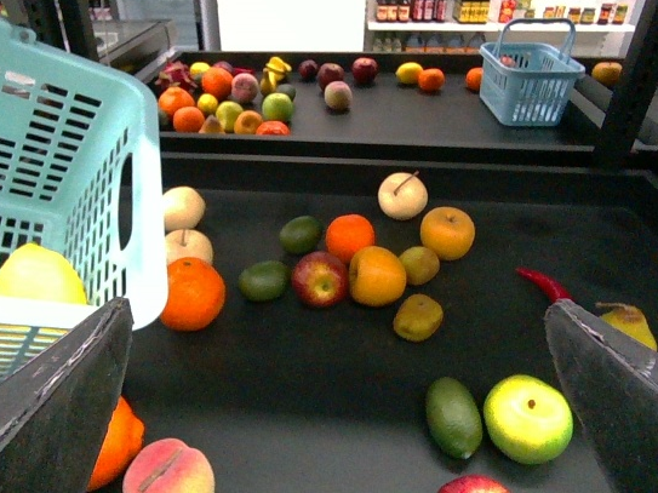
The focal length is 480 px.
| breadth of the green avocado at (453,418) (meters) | 0.06 |
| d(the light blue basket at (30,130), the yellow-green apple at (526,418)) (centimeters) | 59 |
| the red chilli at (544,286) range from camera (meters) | 0.72 |
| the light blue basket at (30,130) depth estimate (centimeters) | 50 |
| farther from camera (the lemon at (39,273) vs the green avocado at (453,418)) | green avocado |
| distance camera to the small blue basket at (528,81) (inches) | 50 |
